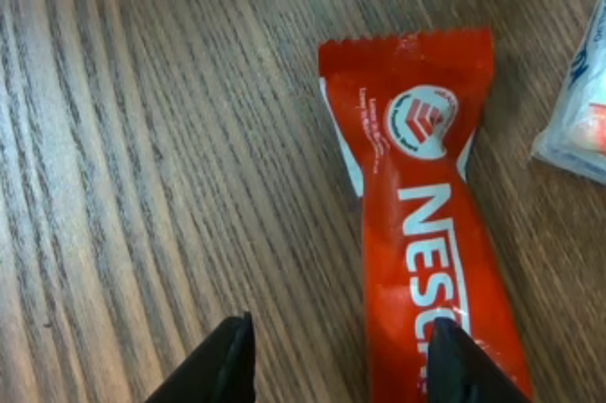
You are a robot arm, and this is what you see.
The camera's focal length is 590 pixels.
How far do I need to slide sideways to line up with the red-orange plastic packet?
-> right 1.3 cm
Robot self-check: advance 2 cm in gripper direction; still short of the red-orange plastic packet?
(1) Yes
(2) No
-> 1
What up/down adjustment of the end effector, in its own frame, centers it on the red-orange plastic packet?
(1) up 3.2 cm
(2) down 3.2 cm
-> 1
